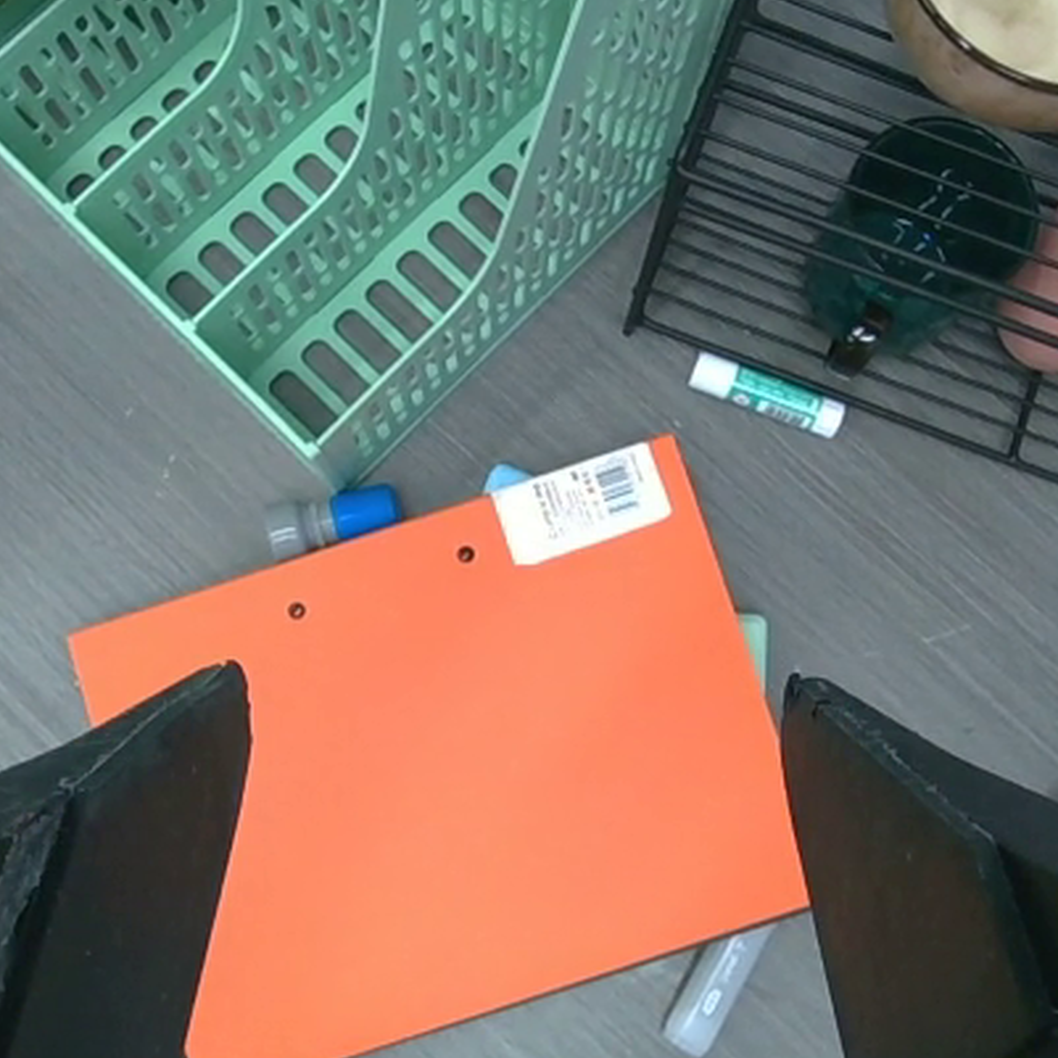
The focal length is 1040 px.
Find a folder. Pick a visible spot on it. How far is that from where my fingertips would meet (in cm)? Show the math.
Where the fingertips would meet: at (512, 694), depth ≈ 14.9 cm
Folder: at (518, 792), depth ≈ 49.2 cm
Ahead = object depth − fingertip depth = 49.2 − 14.9 = 34.3 cm
Right of the fingertips ≈ -0.4 cm
Down from the fingertips ≈ 8.8 cm
Distance = √(ahead² + right² + down²) = √(34.3² + (-0.4)² + 8.8²) = 35.4 cm
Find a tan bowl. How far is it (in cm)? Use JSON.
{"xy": [1030, 30], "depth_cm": 41.9}
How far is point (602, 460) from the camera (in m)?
0.503
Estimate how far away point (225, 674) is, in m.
0.140
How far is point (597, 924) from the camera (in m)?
0.486
